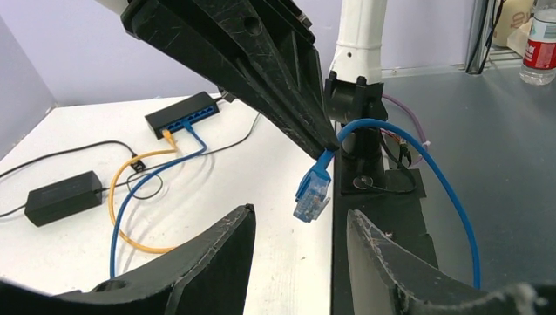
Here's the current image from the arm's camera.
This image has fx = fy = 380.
What's the range from the camera to the spot at pixel (166, 3)?
A) 575 mm B) 195 mm C) 400 mm D) 279 mm
Answer:
B)
The spot at pixel (37, 51) — depth?
A) 1725 mm B) 953 mm
Answer:
B)
Where along the depth axis is the spot at pixel (112, 259), counting from the camera?
A) 332 mm B) 198 mm C) 558 mm
Answer:
C)
Depth of the spot at pixel (129, 5) from the viewer?
A) 199 mm B) 292 mm
Answer:
A)
Can you tell how far the spot at pixel (444, 282) is from the camera?
A) 73 mm B) 36 mm
Answer:
A)
Looking at this photo, what's the depth of the spot at pixel (173, 129)?
A) 800 mm B) 1432 mm
Answer:
A)
